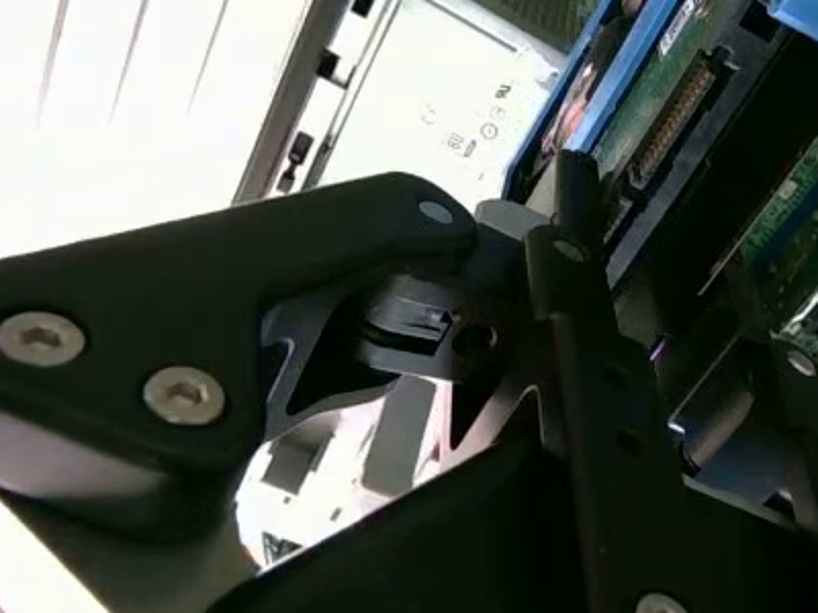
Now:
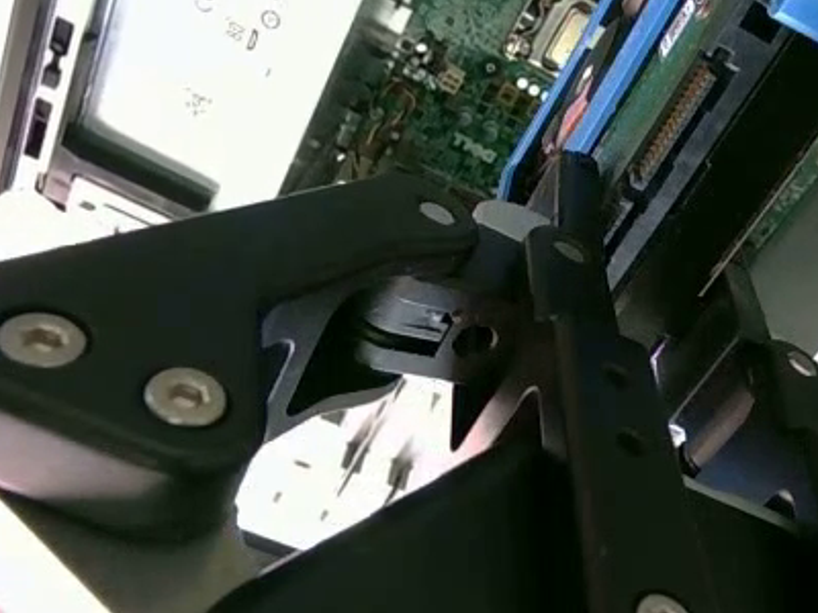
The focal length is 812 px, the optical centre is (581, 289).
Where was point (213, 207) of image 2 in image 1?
hidden
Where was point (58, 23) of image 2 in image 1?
[299, 136]
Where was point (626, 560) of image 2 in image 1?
on the gripper
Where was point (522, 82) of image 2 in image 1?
hidden
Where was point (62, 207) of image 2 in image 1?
hidden
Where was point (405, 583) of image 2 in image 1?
on the gripper
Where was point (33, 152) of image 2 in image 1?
hidden
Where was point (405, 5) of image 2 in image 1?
hidden
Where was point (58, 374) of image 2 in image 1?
on the gripper
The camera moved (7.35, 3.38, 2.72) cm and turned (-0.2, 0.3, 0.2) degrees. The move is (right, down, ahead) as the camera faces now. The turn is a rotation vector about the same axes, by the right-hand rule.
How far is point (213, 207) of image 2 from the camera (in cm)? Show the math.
In image 1: hidden, so can't triangulate
Depth by eye: about 32.9 cm
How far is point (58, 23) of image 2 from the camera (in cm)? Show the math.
In image 1: (299, 136)
Lens distortion: small
With the camera's turn undone = (299, 136) rotated by (0.2, -0.3, -0.2) degrees = (293, 134)
Disparity in x = 293 - 58 = 235 px
Pixels from centre = 293 - 581 = -288 px
Depth = (focal length * move right - pixels from centre * move ahead) / disparity = (812 * 7.35 - (-288) * 2.72) / 235 = (5968.2 - (-783.36)) / 235 = 6751.56 / 235 = 28.7 cm
